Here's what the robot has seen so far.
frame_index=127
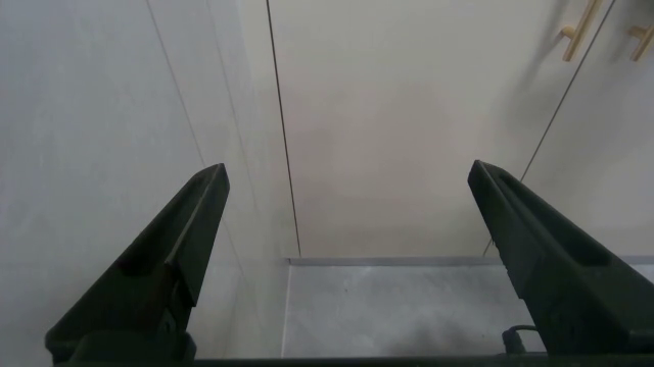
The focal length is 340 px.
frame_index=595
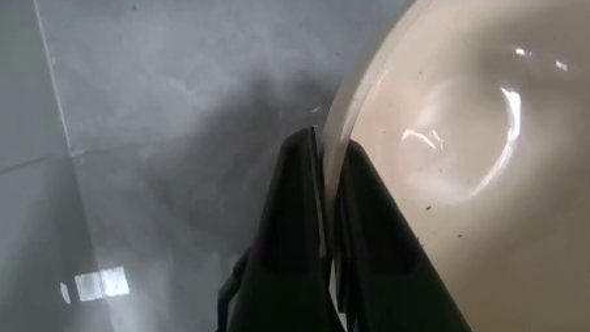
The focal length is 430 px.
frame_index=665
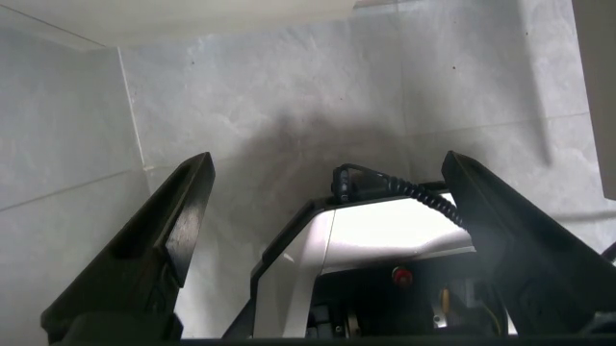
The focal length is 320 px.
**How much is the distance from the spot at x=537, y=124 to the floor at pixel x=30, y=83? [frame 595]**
~23.7 inches.

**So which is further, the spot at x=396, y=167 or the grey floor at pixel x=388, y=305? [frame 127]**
The grey floor at pixel x=388, y=305.

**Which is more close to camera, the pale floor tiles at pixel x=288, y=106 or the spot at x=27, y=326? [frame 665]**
The spot at x=27, y=326.

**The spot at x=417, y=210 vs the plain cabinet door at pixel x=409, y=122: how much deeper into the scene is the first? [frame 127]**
~5.2 inches.

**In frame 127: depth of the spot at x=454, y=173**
~21.3 inches.

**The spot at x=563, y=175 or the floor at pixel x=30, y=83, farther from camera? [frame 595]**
The floor at pixel x=30, y=83.

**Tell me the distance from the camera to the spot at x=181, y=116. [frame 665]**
~24.2 inches.

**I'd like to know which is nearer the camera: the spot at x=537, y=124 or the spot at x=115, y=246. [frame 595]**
The spot at x=537, y=124.

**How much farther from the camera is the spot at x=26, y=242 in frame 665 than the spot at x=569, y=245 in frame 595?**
8.6 inches.

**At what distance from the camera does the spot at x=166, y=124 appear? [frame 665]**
~24.3 inches.

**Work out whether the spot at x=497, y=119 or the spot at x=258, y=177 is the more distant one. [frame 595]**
The spot at x=258, y=177.

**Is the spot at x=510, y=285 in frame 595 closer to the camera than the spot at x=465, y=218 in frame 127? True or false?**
True.

